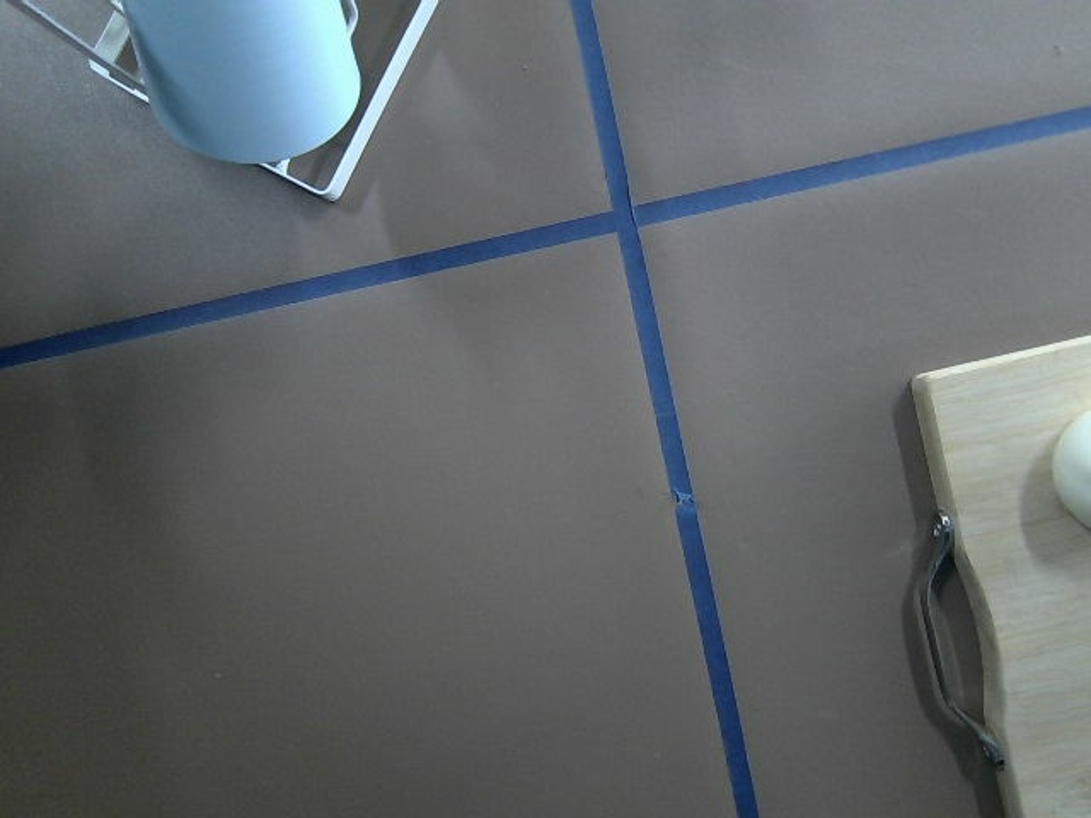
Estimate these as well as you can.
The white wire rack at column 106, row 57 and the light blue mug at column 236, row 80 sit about 17 centimeters from each other.
